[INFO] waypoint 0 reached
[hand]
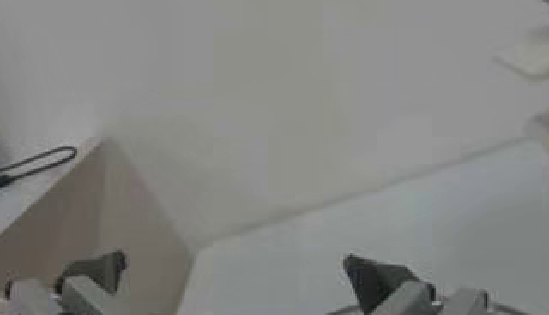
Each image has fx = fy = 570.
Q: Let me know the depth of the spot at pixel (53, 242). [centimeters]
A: 82.6cm.
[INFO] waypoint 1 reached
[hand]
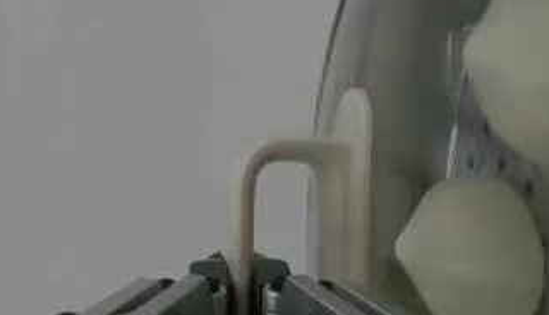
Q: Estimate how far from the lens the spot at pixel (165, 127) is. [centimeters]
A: 48.7cm.
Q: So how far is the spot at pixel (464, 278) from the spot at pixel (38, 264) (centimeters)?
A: 36.1cm.
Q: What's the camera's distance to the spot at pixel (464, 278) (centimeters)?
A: 26.3cm.
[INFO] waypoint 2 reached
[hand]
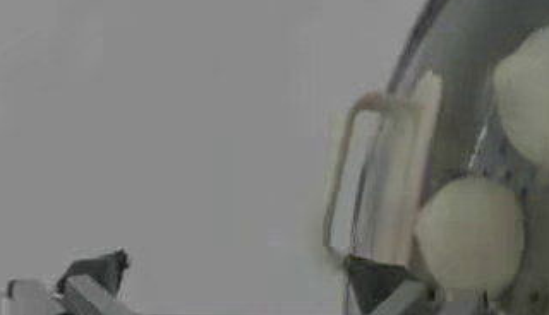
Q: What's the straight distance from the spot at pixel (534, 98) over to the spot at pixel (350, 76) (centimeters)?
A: 32.8cm.
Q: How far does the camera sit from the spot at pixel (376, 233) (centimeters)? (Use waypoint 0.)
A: 64.9cm.
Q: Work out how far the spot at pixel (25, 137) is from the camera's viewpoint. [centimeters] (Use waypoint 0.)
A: 78.2cm.
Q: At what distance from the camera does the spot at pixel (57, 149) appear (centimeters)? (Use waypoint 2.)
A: 57.3cm.
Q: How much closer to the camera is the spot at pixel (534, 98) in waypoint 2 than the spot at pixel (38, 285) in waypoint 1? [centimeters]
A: 19.0cm.
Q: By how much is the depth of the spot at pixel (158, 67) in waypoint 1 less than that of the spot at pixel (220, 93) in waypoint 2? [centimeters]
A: 11.0cm.
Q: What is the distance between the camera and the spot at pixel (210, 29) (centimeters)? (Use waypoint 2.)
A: 58.9cm.
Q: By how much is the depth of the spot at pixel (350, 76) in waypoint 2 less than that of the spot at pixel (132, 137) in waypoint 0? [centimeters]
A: 16.1cm.
